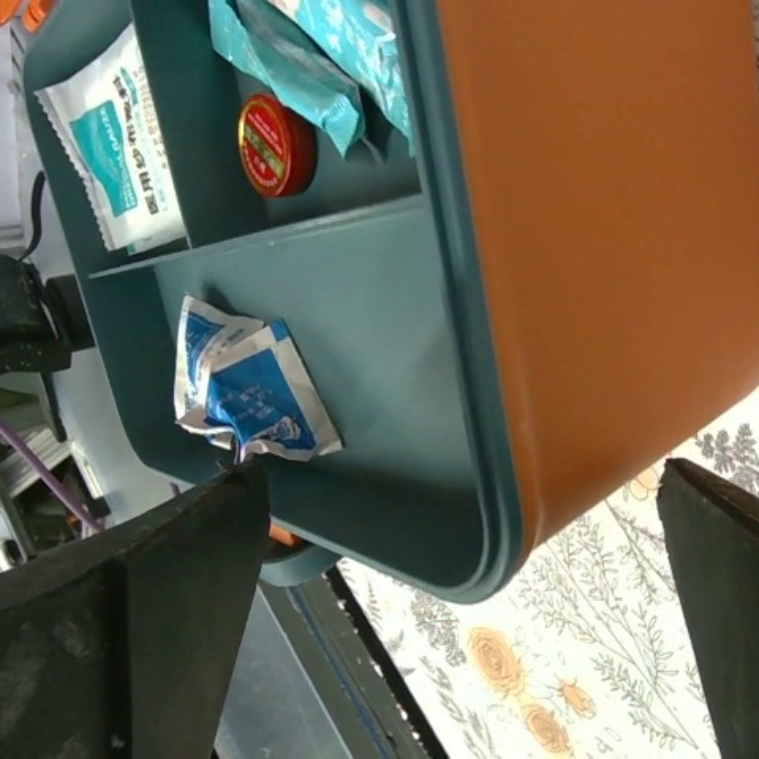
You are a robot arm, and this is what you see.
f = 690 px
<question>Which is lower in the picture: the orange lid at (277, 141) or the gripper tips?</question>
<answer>the gripper tips</answer>
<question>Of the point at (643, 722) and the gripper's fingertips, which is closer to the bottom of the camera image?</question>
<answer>the point at (643, 722)</answer>
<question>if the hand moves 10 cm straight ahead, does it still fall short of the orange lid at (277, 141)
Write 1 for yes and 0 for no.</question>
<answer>0</answer>
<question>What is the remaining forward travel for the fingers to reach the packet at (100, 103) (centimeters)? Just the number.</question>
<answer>14.2</answer>
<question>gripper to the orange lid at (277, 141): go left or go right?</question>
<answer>left</answer>
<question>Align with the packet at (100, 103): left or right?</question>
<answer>left</answer>
